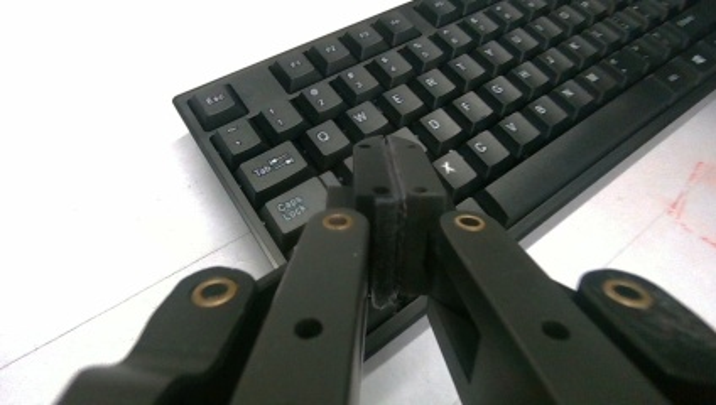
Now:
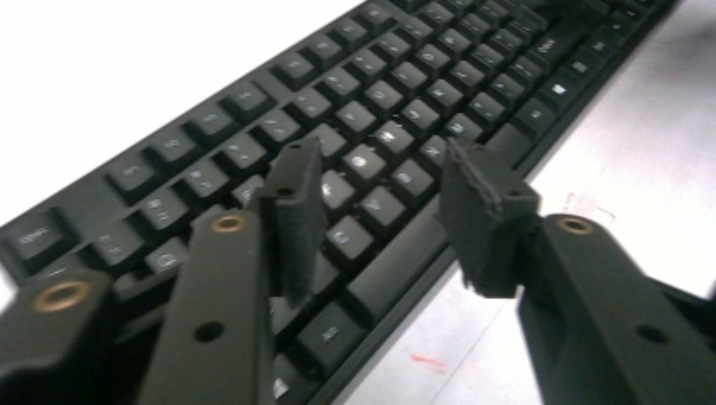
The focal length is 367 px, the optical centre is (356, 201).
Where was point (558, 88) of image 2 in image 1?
[697, 59]
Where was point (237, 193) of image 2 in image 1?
[387, 95]
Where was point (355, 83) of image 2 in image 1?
[493, 28]
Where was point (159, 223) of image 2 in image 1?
[318, 107]
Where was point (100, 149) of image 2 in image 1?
[257, 54]
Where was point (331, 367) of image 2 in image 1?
hidden
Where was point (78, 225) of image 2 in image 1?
[248, 99]
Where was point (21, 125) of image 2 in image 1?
[195, 28]
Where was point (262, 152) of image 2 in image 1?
[409, 67]
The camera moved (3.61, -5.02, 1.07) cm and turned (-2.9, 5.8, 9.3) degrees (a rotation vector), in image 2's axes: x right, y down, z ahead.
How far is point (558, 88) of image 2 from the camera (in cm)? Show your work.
In image 1: (697, 59)
Lens distortion: small
Without the rotation = (697, 59) rotated by (2.9, -5.8, -9.3) degrees = (614, 2)
Parallax in y = 2 - 88 = -86 px
Pixels from centre = 2 - 201 = -199 px
Depth = (focal length * move down - pixels from centre * move ahead) / parallax = (367 * (-5.02) - (-199) * 1.07) / (-86) = (-1842.34 - (-212.93)) / (-86) = -1629.41 / (-86) = 18.9 cm
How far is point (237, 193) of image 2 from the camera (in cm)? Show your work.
In image 1: (387, 95)
Lens distortion: small
Without the rotation = (387, 95) rotated by (2.9, -5.8, -9.3) degrees = (331, 74)
Parallax in y = 74 - 193 = -119 px
Pixels from centre = 74 - 201 = -127 px
Depth = (focal length * move down - pixels from centre * move ahead) / parallax = (367 * (-5.02) - (-127) * 1.07) / (-119) = (-1842.34 - (-135.89)) / (-119) = -1706.45 / (-119) = 14.3 cm
